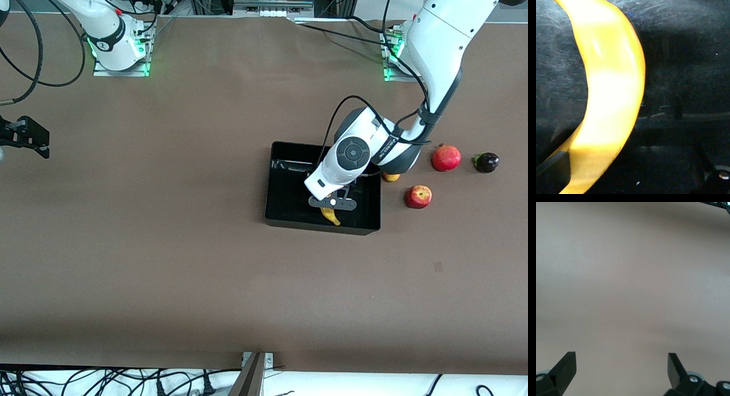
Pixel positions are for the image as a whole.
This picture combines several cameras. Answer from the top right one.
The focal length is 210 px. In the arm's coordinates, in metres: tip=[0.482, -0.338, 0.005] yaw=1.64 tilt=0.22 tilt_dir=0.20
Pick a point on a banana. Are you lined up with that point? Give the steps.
Banana: at (607, 93)
Going straight down, the gripper lands at: (630, 138)
Gap right in the picture ≈ -0.012 m
Gap up in the picture ≈ 0.055 m
Picture right, in the arm's axes = (cos(yaw), sin(yaw)) = (cos(1.64), sin(1.64)) = (-0.069, 0.998)
Picture up, in the arm's axes = (-sin(yaw), cos(yaw)) = (-0.998, -0.069)
Move = gap right × picture right + gap up × picture up = -0.012 × (-0.069, 0.998) + 0.055 × (-0.998, -0.069) = (-0.054, -0.016) m
Goal = tip + move = (0.482, -0.338) + (-0.054, -0.016) = (0.428, -0.354) m
Length of the move = √((-0.054)² + (-0.016)²) = 0.056 m
Lined up (within 0.02 m)? 0.056 ≥ 0.02, so no
